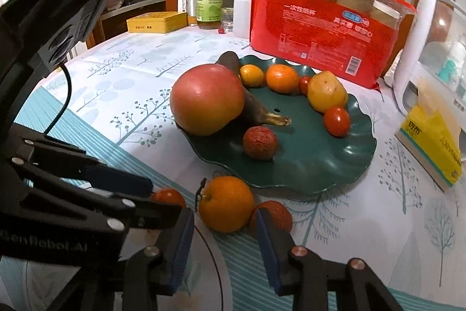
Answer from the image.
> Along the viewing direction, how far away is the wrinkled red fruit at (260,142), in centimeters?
Somewhere near 16.9 centimeters.
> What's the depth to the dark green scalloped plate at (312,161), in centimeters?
It's 18.6 centimeters away.
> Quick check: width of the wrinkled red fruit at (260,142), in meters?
Just about 0.031 meters.
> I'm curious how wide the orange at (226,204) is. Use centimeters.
I'd estimate 3.6 centimeters.
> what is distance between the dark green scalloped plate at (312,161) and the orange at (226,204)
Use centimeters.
Approximately 10.8 centimeters.
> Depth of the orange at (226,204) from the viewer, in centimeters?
Around 12.6 centimeters.
